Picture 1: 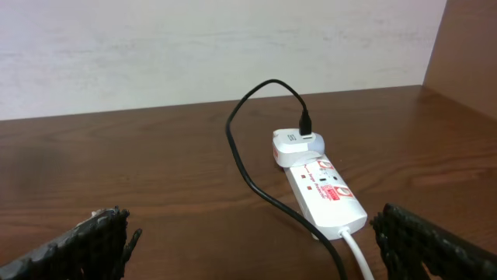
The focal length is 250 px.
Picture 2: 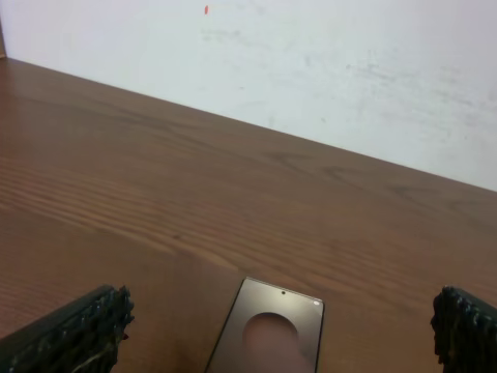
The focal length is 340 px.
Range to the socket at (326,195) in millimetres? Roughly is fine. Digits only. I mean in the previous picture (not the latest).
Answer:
298
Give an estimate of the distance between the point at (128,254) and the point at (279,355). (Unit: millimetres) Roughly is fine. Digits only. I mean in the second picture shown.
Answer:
160
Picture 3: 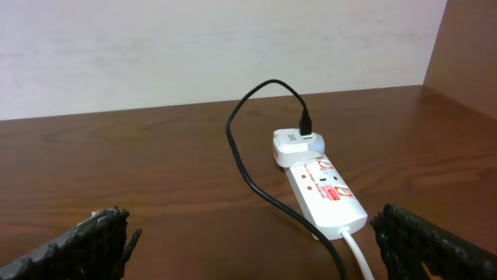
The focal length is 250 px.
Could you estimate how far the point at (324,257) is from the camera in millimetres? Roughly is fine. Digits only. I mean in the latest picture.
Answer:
259
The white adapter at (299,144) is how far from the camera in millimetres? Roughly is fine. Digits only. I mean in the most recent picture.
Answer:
340
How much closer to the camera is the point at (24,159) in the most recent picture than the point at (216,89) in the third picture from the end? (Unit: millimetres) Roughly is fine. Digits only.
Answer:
170
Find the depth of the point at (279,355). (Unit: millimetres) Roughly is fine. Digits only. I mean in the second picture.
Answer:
249
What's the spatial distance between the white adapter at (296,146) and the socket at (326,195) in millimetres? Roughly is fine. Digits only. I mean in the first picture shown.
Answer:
75
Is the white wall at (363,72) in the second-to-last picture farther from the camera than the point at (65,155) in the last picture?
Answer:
yep
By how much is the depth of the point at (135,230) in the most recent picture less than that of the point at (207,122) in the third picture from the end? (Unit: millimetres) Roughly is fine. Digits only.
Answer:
232
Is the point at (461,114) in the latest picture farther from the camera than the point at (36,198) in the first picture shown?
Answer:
yep
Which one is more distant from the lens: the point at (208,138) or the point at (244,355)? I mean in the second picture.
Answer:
point at (208,138)
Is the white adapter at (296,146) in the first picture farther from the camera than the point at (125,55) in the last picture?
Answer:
nope
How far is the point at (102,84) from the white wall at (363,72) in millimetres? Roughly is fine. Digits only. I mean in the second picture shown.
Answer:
458
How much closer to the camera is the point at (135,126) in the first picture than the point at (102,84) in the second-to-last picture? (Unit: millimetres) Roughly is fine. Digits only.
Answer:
103
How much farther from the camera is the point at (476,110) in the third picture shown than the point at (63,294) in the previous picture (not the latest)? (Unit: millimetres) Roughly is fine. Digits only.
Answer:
260
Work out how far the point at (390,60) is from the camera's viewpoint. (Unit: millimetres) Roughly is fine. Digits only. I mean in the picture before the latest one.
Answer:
515
